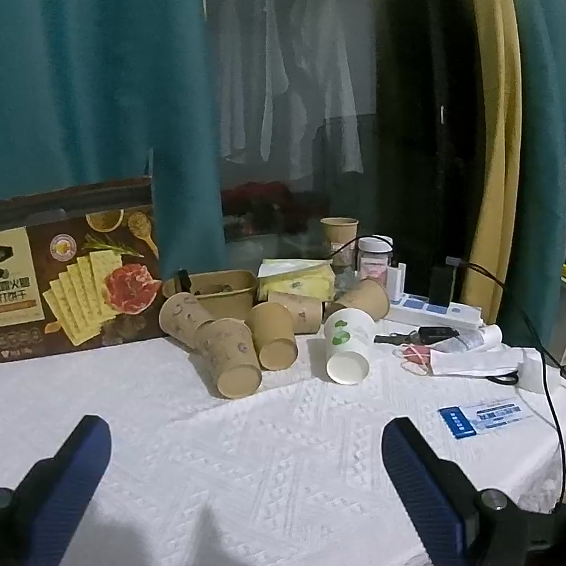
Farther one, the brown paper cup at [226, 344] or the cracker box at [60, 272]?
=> The cracker box.
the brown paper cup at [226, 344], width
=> About 5.8 cm.
